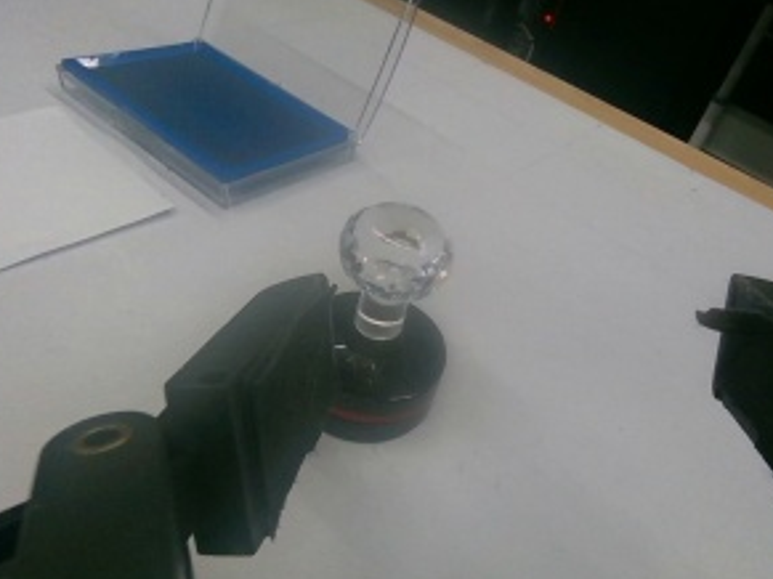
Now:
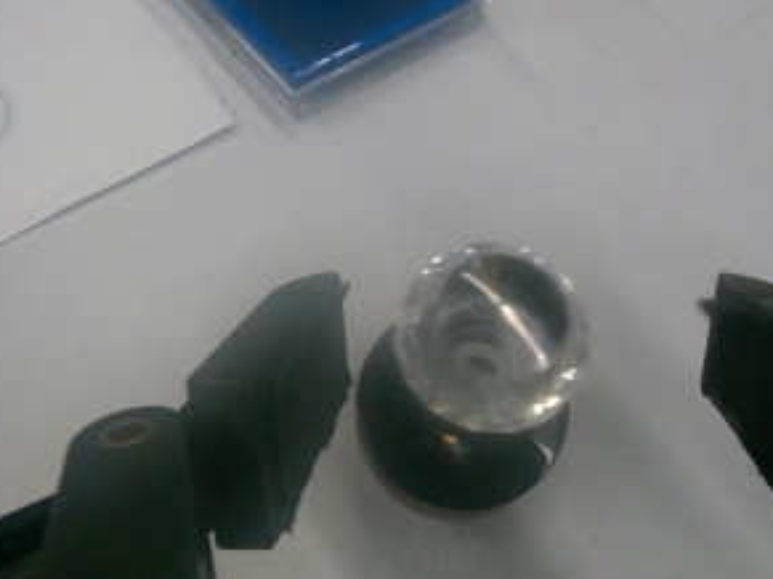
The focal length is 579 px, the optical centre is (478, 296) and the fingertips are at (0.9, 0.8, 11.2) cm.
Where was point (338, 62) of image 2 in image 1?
[257, 169]
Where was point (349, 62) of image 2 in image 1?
[265, 169]
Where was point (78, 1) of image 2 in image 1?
[36, 132]
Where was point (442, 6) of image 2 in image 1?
[329, 141]
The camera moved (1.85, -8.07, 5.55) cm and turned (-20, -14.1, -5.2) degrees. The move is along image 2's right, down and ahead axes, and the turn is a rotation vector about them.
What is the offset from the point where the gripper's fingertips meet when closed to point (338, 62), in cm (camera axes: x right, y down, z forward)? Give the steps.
Match in image 1: (257, 169)
Lens distortion: small
With the camera's turn undone = (257, 169) rotated by (20, 14.1, 5.2) degrees = (412, -71)
Shift in y = -71 - 62 = -133 px
Pixels from centre = -71 - 296 = -367 px
Depth = (focal length × move down - pixels from centre × move ahead) / shift = (579 × (-8.07) - (-367) × 5.55) / (-133) = (-4672.53 - (-2036.85)) / (-133) = -2635.68 / (-133) = 19.8 cm
Right of the camera = (x - centre x) × depth / focal length = (338 - 478) × 19.8 / 579 = -4.8 cm
Down from the camera = (y - centre y) × depth / focal length = (62 - 296) × 19.8 / 579 = -8.0 cm
From the fingertips = (right, down, depth) - fingertips = (-4.8, -8.0, 19.8) - (0.9, 0.8, 11.2) = (-5.7, -8.8, 8.6) cm
If I closed now, would that point be between the fingertips? no
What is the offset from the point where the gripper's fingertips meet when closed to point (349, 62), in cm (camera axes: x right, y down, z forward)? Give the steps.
Match in image 1: (265, 169)
Lens distortion: small
With the camera's turn undone = (265, 169) rotated by (20, 14.1, 5.2) degrees = (420, -71)
Shift in y = -71 - 62 = -133 px
Pixels from centre = -71 - 296 = -367 px
Depth = (focal length × move down - pixels from centre × move ahead) / shift = (579 × (-8.07) - (-367) × 5.55) / (-133) = (-4672.53 - (-2036.85)) / (-133) = -2635.68 / (-133) = 19.8 cm
Right of the camera = (x - centre x) × depth / focal length = (349 - 478) × 19.8 / 579 = -4.4 cm
Down from the camera = (y - centre y) × depth / focal length = (62 - 296) × 19.8 / 579 = -8.0 cm
From the fingertips = (right, down, depth) - fingertips = (-4.4, -8.0, 19.8) - (0.9, 0.8, 11.2) = (-5.3, -8.8, 8.6) cm
If I closed now, would that point be between the fingertips? no
